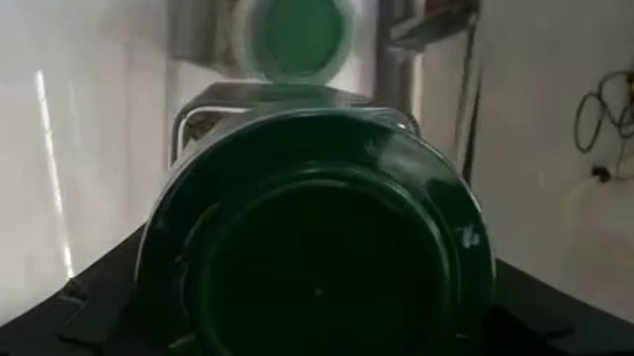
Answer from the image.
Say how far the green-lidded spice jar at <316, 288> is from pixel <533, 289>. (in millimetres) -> 30 mm
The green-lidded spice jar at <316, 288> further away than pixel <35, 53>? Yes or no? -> no
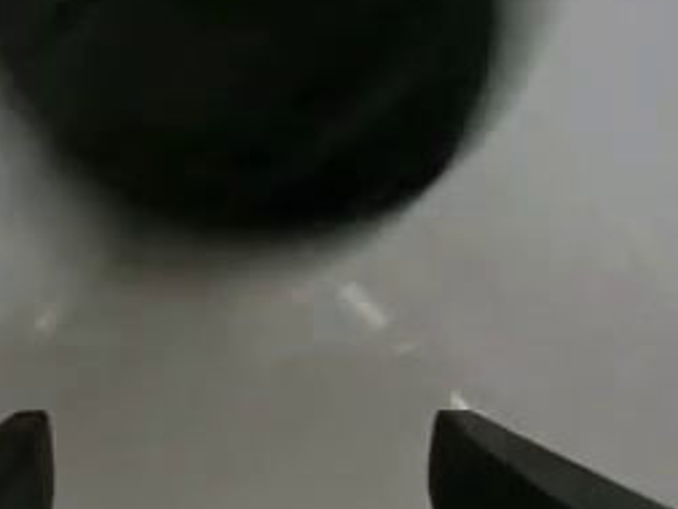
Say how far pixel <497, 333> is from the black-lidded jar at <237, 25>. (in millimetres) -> 78 mm
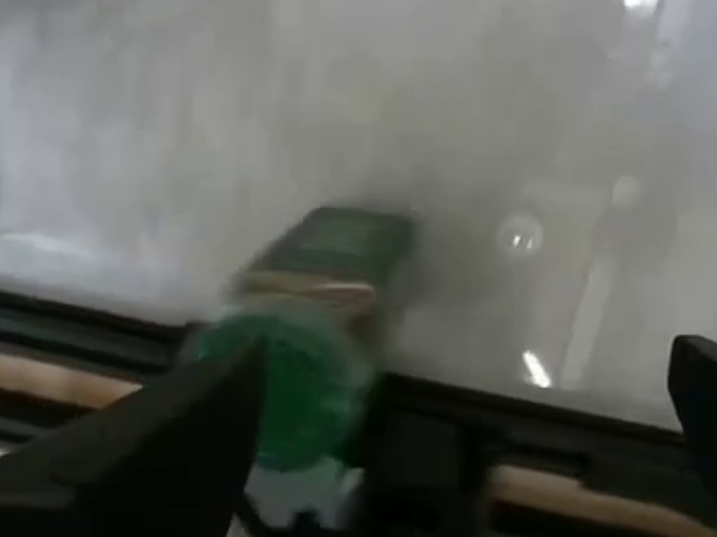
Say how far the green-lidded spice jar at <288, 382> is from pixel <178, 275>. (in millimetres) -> 145 mm
